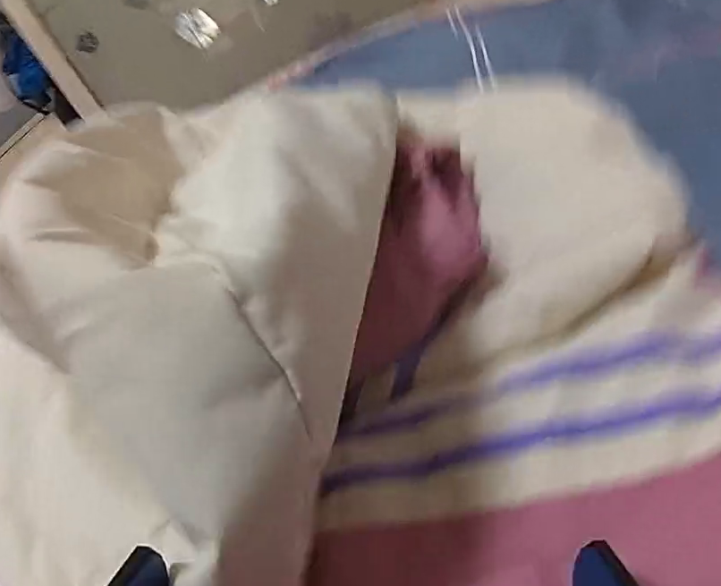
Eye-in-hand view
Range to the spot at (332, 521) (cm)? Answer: About 18.2 centimeters.
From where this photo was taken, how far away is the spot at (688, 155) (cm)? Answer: About 30.4 centimeters.
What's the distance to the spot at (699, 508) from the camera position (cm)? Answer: About 12.9 centimeters.
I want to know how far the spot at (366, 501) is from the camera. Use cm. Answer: About 18.1 centimeters.
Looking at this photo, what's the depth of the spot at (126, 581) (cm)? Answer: About 8.9 centimeters.
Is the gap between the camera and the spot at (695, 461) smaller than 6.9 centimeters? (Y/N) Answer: N.
